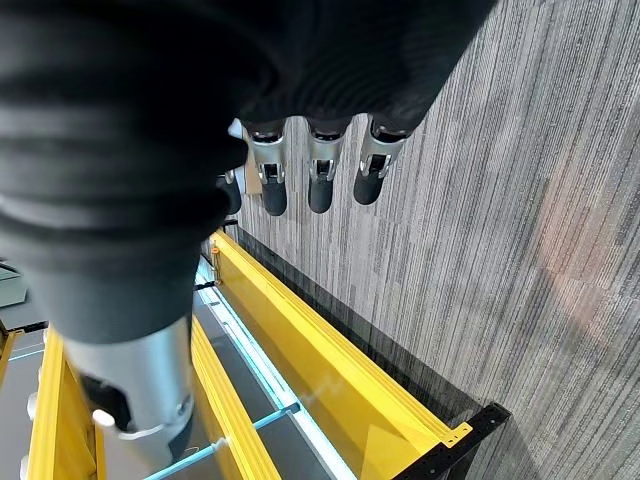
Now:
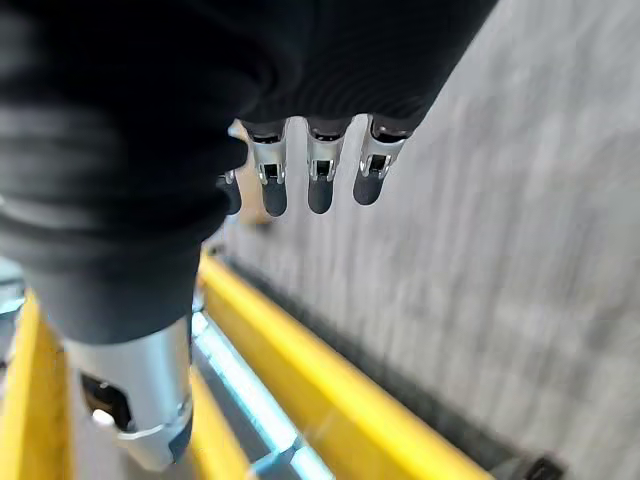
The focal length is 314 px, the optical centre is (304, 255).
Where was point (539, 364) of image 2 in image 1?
[494, 324]
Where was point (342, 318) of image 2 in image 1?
[336, 285]
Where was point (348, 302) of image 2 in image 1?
[341, 272]
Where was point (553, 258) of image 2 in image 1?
[507, 230]
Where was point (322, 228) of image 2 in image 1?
hidden
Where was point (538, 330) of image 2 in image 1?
[494, 294]
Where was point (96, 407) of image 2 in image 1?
on the gripper
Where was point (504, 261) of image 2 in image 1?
[468, 233]
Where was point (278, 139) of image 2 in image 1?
on the gripper
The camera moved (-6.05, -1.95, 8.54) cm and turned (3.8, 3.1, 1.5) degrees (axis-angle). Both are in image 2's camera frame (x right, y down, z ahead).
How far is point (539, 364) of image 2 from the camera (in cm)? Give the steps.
Same point in image 1: (494, 324)
Lens distortion: small
Corrected for the turn = (494, 324) rotated by (-3.8, -3.1, -1.5) degrees = (476, 339)
Shift in x = 476 - 539 = -63 px
Pixels from centre = 476 - 304 = 172 px
Depth = (focal length × move right - pixels from centre × move ahead) / shift = (314 × (-6.05) - 172 × 8.54) / (-63) = (-1899.7 - 1468.88) / (-63) = -3368.58 / (-63) = 53.5 cm
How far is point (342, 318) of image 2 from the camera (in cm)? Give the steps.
Same point in image 1: (336, 285)
Lens distortion: small
Corrected for the turn = (336, 285) rotated by (-3.8, -3.1, -1.5) degrees = (320, 305)
Shift in x = 320 - 342 = -22 px
Pixels from centre = 320 - 304 = 16 px
Depth = (focal length × move right - pixels from centre × move ahead) / shift = (314 × (-6.05) - 16 × 8.54) / (-22) = (-1899.7 - 136.64) / (-22) = -2036.34 / (-22) = 92.6 cm
